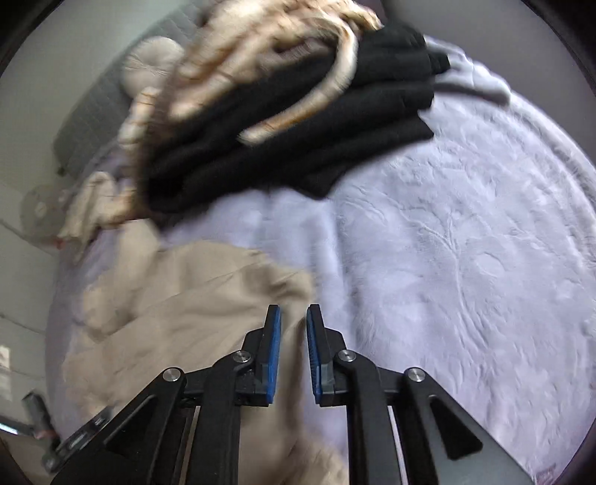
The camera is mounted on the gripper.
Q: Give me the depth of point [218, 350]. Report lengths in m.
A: 0.145 m.
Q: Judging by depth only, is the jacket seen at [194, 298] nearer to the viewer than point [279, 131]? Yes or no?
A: Yes.
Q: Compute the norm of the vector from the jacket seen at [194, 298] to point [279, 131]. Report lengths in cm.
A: 17.4 cm.
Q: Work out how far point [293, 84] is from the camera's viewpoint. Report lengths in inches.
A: 8.0 in.
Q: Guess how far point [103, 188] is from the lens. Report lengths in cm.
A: 48.3 cm.
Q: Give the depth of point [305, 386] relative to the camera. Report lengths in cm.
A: 13.3 cm.
